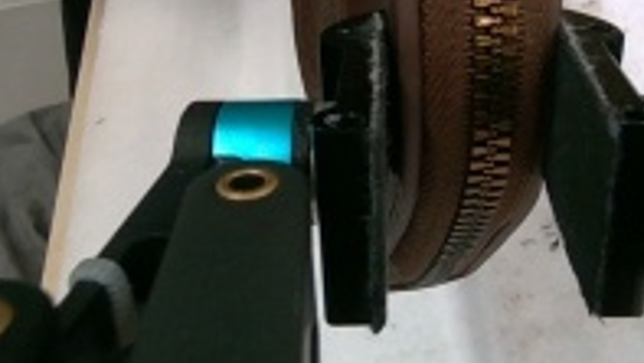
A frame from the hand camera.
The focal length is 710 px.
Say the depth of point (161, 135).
Roughly 0.282 metres from the viewpoint.
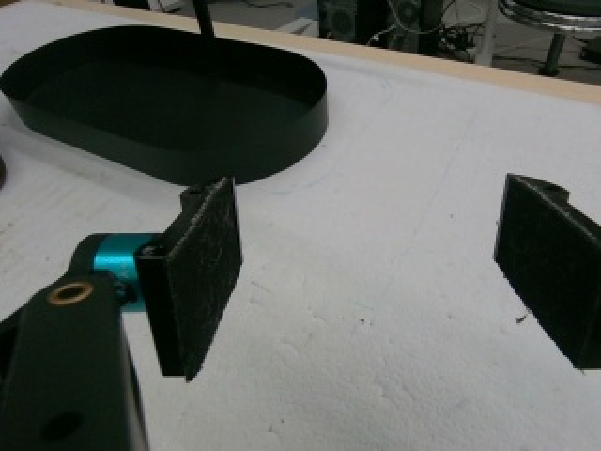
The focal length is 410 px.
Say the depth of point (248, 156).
Roughly 0.264 metres from the viewpoint.
